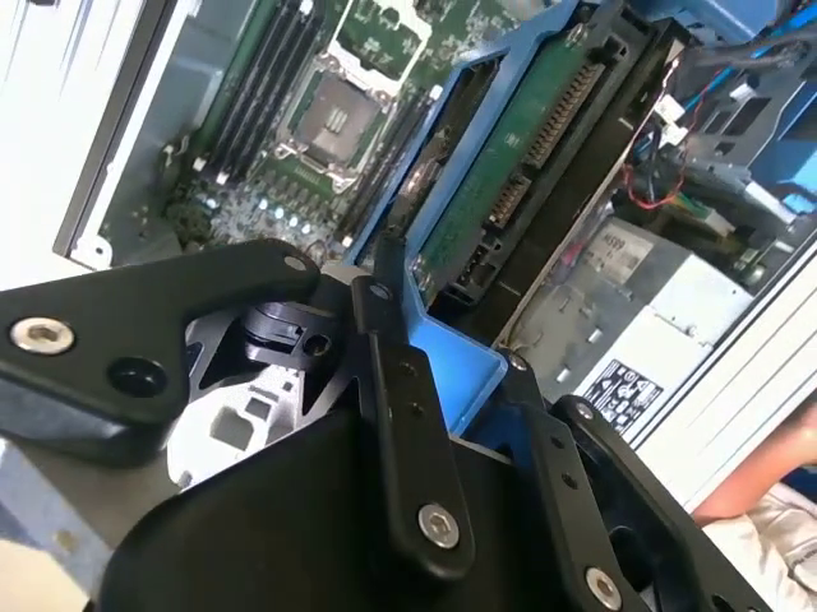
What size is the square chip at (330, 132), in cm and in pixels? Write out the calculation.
Physical size ≈ 6.9 cm
Opposite edges: (316, 160), (354, 86)
Size in pixels = sqrt((354 - 316)^2 + (160 - 86)^2) = 83 px
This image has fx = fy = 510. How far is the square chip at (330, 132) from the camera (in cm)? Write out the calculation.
Depth = focal length * physical size / size in pixels = 510 * 6.9 / 83 = 42.4 cm
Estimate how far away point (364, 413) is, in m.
0.085
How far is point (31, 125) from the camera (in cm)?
44.0
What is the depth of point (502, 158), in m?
0.140
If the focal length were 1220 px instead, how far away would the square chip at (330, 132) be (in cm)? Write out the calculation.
Depth = focal length * physical size / size in pixels = 1220 * 6.9 / 83 = 101.4 cm
